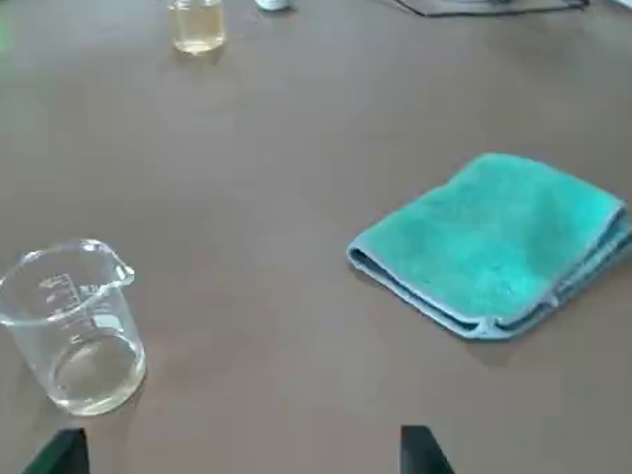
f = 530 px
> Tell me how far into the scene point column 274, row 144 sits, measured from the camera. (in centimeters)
Close to 47.6cm.
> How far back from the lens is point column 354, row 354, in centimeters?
Close to 28.7cm.
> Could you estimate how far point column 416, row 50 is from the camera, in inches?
25.2in or so.
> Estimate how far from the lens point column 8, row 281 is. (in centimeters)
24.6cm.
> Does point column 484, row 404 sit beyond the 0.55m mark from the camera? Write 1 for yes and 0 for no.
0
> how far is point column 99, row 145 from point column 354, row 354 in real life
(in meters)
Around 0.341m, point to point.
